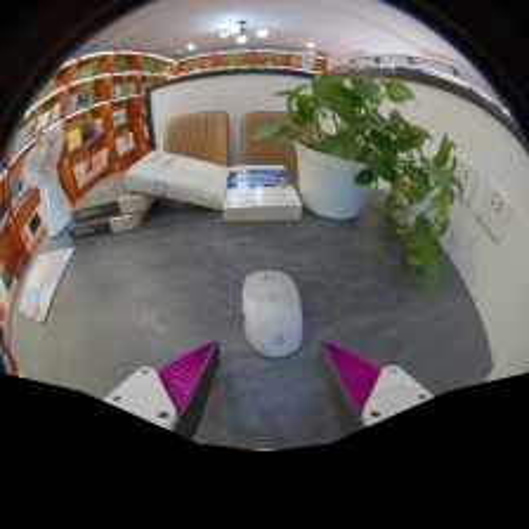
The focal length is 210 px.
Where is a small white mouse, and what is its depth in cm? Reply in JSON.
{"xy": [270, 301], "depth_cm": 20.8}
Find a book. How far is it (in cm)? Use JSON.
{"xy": [251, 192], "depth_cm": 38.1}
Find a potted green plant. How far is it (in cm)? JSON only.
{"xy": [345, 147], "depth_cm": 21.6}
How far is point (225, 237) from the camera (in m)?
0.333
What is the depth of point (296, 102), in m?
0.249
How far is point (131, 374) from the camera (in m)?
0.170
